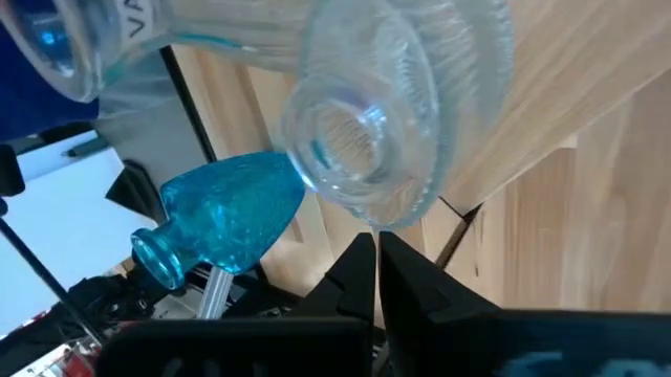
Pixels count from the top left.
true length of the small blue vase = 0.130 m.
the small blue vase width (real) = 0.086 m.
